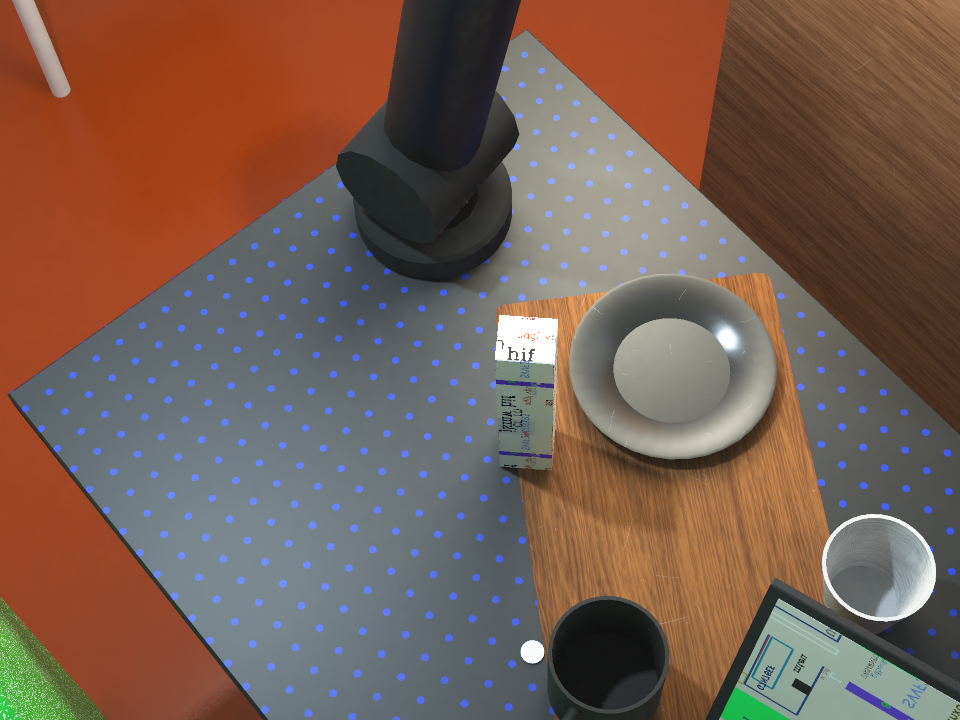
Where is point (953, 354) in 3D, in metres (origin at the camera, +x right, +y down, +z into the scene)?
(0.558, -0.006, 2.009)

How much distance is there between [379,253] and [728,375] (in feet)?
1.062

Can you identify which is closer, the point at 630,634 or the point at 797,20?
the point at 630,634

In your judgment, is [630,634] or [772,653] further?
[630,634]

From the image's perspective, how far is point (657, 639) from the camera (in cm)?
129.3

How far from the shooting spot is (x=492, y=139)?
142.9 cm

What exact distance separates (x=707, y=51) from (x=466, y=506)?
133.9 cm

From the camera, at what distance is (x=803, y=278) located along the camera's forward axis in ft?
7.212

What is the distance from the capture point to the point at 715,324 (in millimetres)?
1478

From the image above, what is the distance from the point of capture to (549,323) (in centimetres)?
126.2

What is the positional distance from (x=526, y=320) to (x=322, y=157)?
1.296m

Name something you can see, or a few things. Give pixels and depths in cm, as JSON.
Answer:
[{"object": "plate", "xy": [672, 366], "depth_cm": 146.4}, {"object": "cup", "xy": [877, 571], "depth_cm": 137.8}]

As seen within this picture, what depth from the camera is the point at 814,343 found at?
4.842ft

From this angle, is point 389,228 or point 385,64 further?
point 385,64

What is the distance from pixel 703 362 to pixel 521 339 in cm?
26.4

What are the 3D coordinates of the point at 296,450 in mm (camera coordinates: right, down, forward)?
(-156, 77, 1445)

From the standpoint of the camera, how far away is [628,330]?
4.856 ft

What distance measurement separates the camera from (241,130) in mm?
2529
